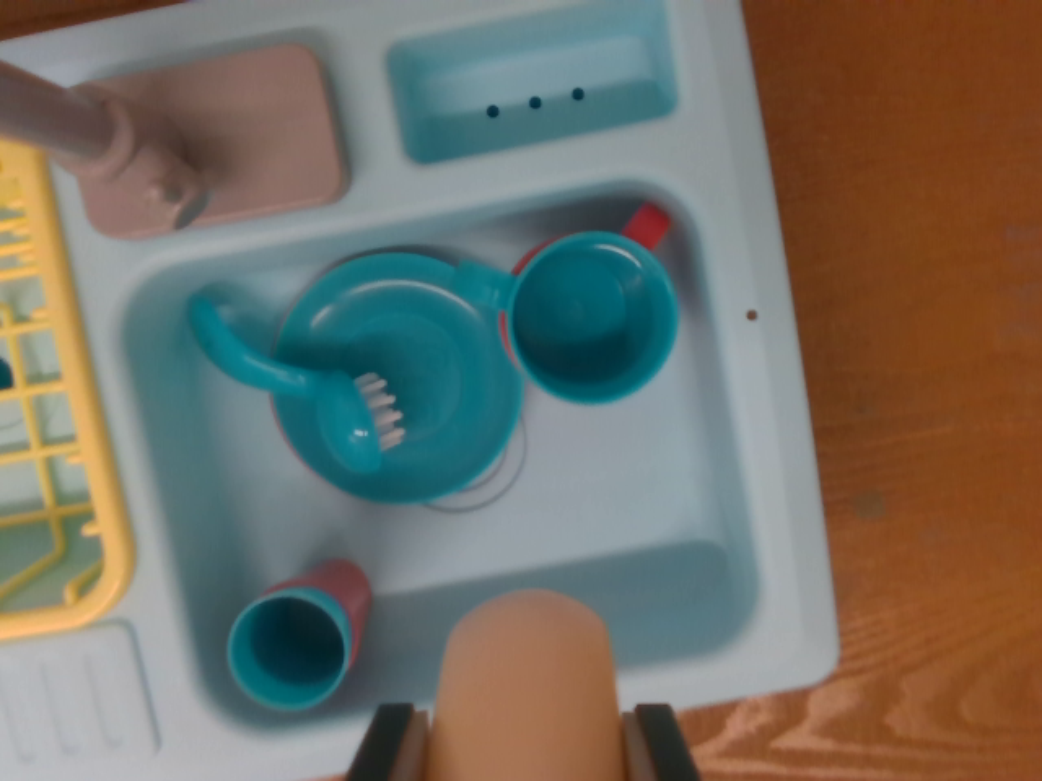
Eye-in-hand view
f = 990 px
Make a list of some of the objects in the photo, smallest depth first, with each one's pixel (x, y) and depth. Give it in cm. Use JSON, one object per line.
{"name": "brown toy faucet", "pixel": [251, 134], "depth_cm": 31.1}
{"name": "teal mug", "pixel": [590, 316], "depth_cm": 37.3}
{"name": "teal cup", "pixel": [293, 645], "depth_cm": 38.2}
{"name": "teal bowl", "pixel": [394, 316], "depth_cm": 38.8}
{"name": "yellow dish rack", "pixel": [67, 542], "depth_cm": 40.0}
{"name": "light blue toy sink", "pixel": [686, 511], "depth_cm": 40.1}

